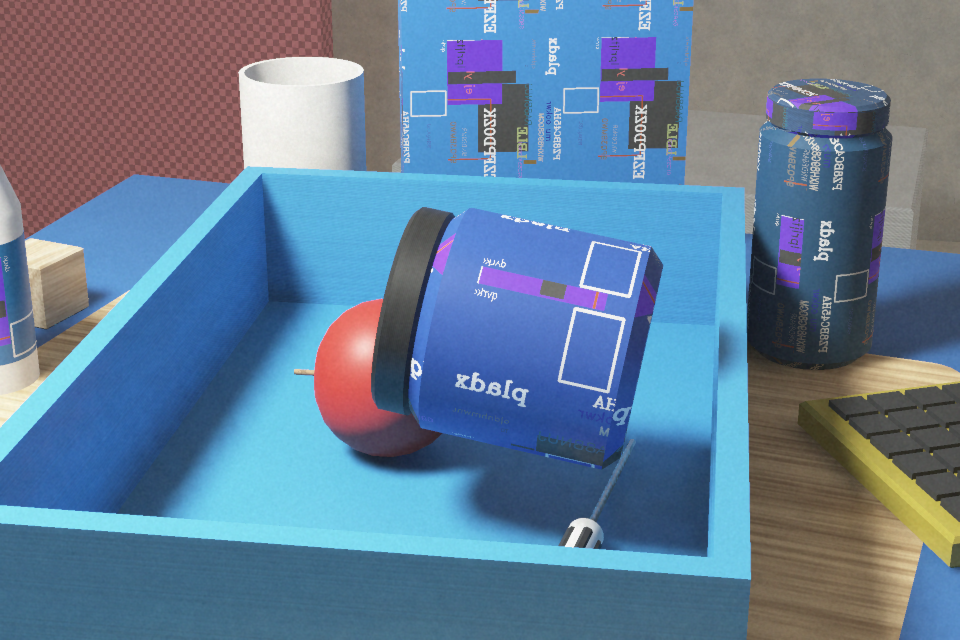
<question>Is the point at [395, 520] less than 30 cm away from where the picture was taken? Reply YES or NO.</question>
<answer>NO</answer>
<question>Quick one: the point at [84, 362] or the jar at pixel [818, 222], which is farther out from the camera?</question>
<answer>jar at pixel [818, 222]</answer>
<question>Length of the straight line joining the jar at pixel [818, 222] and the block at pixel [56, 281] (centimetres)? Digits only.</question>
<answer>38.9</answer>
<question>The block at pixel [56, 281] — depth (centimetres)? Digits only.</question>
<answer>84.6</answer>
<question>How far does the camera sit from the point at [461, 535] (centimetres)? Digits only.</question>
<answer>64.3</answer>
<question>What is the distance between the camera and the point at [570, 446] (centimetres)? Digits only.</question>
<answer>60.2</answer>
